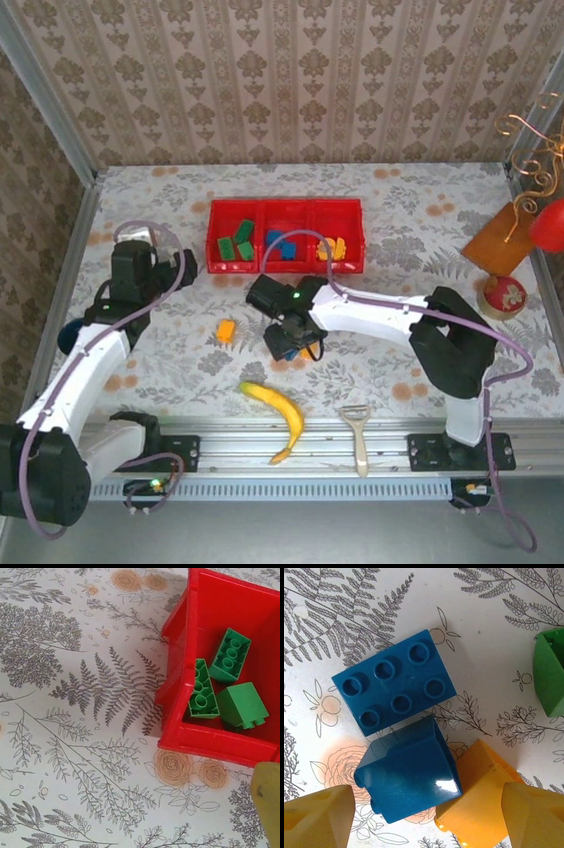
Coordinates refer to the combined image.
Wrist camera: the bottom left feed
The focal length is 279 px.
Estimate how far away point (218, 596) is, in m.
0.298
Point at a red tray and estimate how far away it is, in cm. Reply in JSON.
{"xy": [197, 741], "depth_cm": 24.2}
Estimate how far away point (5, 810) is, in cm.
22.4
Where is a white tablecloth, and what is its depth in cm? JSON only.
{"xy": [19, 720], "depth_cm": 25.9}
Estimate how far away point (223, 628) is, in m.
0.337
